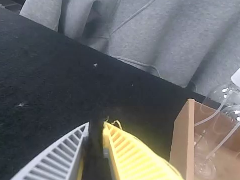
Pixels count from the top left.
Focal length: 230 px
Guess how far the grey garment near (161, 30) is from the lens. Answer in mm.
513mm

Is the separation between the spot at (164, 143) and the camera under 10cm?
nope

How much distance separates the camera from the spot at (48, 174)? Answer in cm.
9.1cm

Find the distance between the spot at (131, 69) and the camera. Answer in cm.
43.4cm

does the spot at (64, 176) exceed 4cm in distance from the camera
yep

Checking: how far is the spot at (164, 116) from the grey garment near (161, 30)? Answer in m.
0.237m

